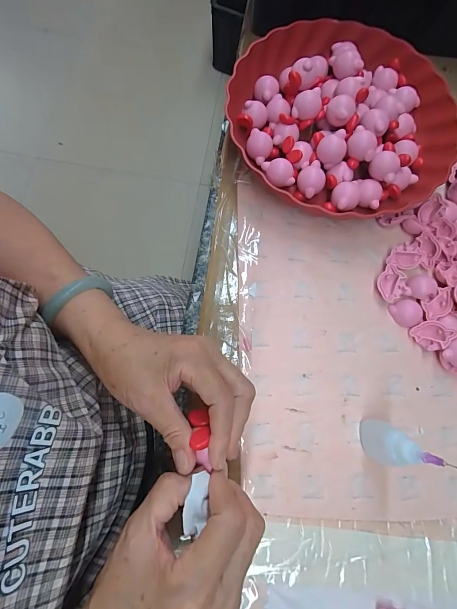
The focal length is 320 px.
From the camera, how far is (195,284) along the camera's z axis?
335 mm

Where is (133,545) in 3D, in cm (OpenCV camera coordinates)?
(-5.6, 14.3, 19.6)

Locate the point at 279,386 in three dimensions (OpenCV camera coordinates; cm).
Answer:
(4.8, 7.7, 30.9)

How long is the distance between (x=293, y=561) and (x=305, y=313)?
8.35 inches

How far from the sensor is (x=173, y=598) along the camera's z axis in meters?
0.17

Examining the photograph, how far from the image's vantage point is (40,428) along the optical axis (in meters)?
0.20

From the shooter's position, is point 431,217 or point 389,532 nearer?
point 389,532

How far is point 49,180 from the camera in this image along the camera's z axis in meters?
1.26

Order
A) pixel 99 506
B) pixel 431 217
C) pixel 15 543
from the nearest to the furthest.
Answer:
pixel 15 543 → pixel 99 506 → pixel 431 217

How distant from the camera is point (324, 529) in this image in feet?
0.93

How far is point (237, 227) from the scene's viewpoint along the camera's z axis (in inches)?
13.55

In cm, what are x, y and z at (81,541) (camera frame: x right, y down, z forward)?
(-11.4, 18.3, 25.4)

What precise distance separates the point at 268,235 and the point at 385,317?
0.15m

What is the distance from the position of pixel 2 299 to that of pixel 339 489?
0.31 m

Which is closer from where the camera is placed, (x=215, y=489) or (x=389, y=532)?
(x=215, y=489)

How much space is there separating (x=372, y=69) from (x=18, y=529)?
21.43 inches

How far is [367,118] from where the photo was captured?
1.123 ft

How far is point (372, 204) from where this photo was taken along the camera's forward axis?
339 millimetres

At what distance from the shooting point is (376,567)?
0.28 meters

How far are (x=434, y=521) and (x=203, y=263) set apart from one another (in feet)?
1.04

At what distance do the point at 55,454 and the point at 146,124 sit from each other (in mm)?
1881

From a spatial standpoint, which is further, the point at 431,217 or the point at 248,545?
the point at 431,217

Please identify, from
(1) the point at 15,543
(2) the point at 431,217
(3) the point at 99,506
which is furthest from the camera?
(2) the point at 431,217
